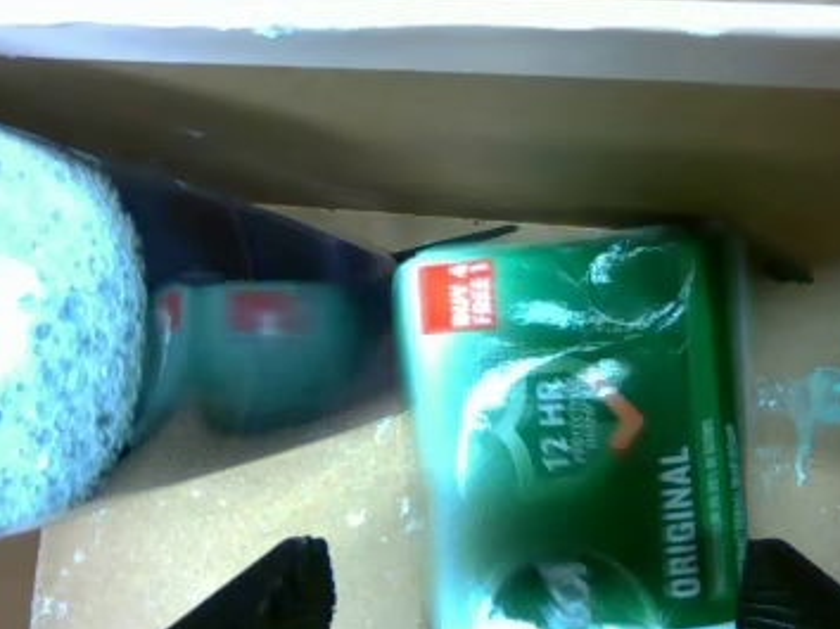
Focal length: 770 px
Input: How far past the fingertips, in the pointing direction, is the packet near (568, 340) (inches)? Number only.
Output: 1.6
